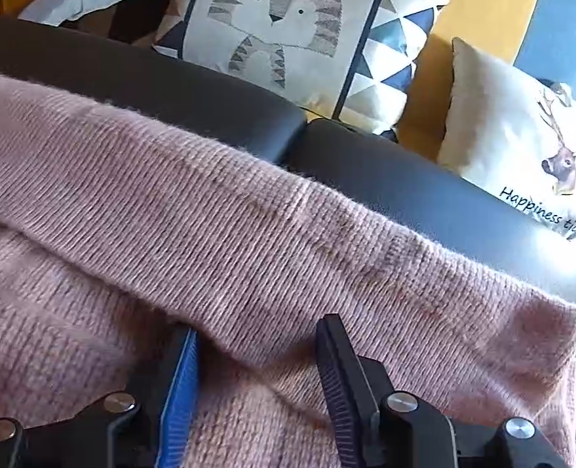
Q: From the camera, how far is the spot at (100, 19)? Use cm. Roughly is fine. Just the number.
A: 109
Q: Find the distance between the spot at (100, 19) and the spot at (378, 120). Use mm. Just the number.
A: 994
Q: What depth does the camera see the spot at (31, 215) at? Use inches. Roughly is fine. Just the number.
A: 5
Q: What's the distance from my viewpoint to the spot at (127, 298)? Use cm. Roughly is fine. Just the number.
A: 12
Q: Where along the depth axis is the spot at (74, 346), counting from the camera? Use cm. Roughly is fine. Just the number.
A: 10
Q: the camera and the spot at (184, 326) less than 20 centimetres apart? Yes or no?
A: Yes.
